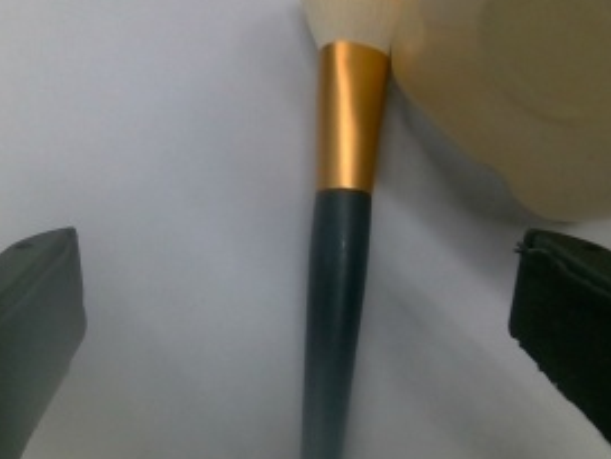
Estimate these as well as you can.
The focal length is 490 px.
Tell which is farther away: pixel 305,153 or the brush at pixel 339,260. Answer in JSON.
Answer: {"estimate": "pixel 305,153"}
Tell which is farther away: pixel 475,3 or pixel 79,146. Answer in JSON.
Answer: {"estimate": "pixel 79,146"}
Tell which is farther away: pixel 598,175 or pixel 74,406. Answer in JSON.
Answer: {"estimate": "pixel 74,406"}
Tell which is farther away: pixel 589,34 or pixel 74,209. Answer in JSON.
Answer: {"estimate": "pixel 74,209"}
